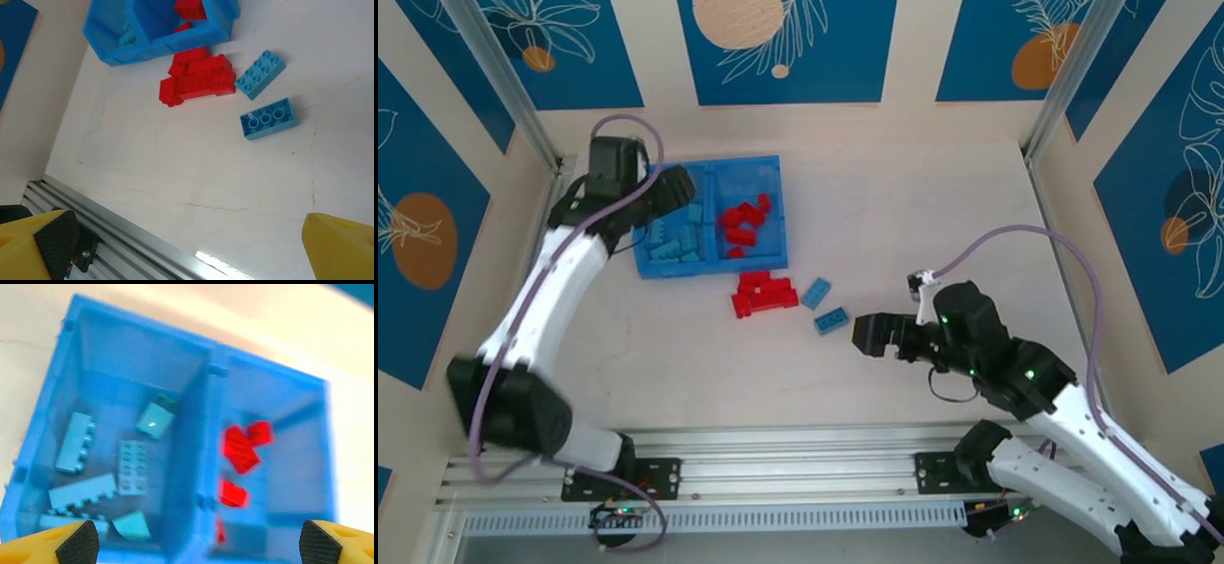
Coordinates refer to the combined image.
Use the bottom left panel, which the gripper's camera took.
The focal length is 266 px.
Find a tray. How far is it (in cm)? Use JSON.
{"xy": [203, 356], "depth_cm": 29.1}
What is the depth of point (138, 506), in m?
0.31
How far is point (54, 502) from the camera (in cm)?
25.7
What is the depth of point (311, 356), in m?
0.50
